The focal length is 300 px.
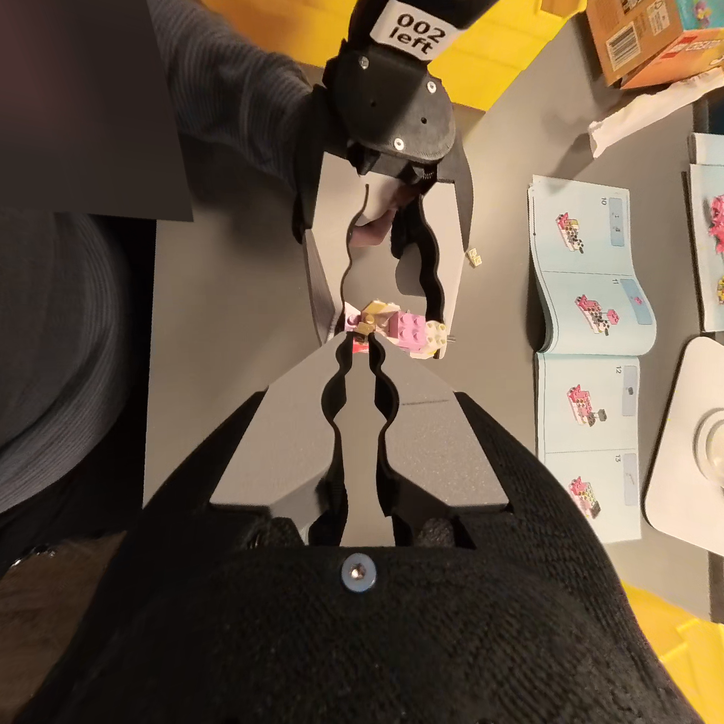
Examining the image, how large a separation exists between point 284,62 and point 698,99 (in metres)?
0.51

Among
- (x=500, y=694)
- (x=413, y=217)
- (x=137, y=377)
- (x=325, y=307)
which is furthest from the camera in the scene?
(x=137, y=377)

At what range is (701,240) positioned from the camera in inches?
14.04

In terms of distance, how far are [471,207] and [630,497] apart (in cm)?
35.5

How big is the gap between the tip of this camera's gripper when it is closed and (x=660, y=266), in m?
0.41

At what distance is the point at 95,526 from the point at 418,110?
0.50 metres

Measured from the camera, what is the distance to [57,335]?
8.48 inches

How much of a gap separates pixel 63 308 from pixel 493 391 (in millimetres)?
361

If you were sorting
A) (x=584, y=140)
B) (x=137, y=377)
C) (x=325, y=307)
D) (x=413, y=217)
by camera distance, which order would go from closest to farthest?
1. (x=325, y=307)
2. (x=413, y=217)
3. (x=137, y=377)
4. (x=584, y=140)

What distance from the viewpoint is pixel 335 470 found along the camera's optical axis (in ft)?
0.24

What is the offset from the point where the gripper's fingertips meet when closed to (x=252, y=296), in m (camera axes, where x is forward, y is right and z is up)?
(0.109, -0.094, 0.043)

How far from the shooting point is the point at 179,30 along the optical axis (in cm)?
20.7

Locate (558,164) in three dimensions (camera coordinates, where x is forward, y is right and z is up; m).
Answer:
(0.329, 0.213, 0.213)

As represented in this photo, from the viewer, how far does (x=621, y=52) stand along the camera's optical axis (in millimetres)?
318

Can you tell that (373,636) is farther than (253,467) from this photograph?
No

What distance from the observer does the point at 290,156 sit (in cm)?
21.6

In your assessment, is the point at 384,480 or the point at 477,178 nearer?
the point at 384,480

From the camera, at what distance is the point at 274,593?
0.05 metres

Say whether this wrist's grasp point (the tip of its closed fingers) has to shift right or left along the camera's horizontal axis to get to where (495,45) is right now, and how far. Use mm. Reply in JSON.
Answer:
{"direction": "right", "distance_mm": 109}

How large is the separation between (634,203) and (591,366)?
0.653 ft

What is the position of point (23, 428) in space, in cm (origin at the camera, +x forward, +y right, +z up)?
(21.3, -23.8, -4.7)

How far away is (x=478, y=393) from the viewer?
0.30 meters

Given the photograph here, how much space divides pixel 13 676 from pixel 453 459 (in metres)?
1.38

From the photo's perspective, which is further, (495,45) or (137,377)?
(137,377)

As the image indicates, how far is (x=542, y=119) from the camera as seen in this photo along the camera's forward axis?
1.073 feet

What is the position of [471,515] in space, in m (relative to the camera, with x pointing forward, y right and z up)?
(0.063, 0.023, -0.032)

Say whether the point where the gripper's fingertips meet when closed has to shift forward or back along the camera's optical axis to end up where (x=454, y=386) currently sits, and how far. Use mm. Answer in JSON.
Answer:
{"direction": "forward", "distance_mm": 141}
